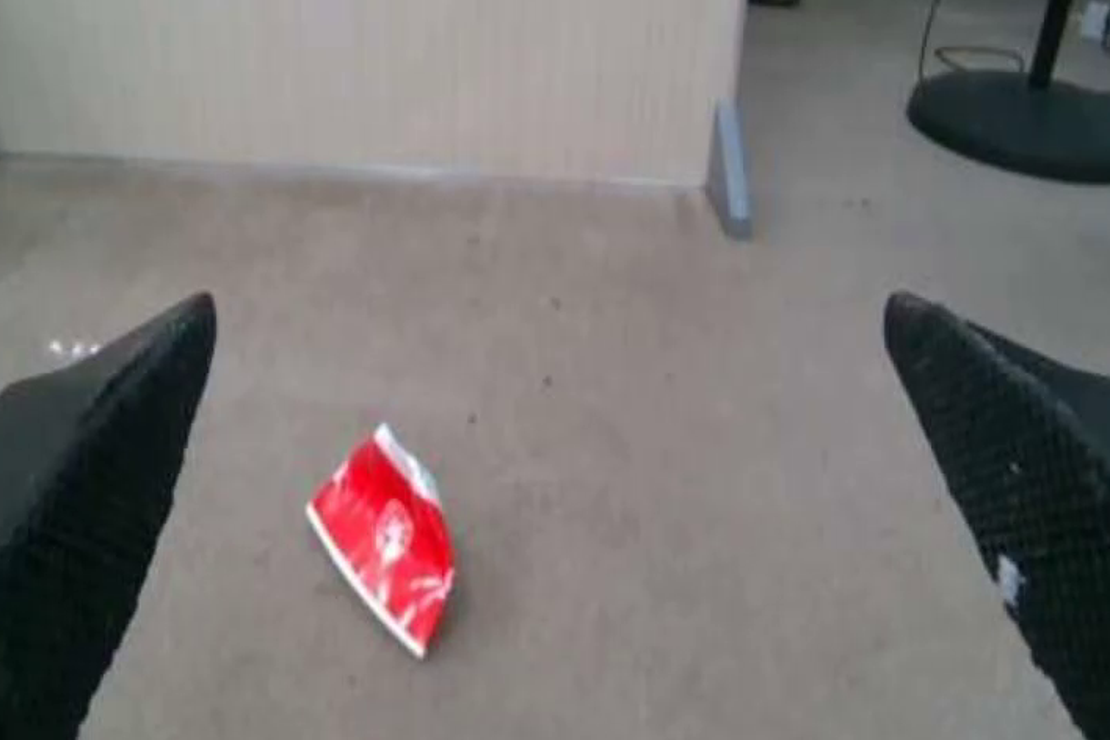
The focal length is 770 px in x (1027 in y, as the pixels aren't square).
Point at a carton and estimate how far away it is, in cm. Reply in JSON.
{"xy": [388, 540], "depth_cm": 60.1}
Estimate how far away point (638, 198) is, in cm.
117.3
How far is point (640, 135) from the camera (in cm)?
118.2
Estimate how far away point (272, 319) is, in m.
0.901
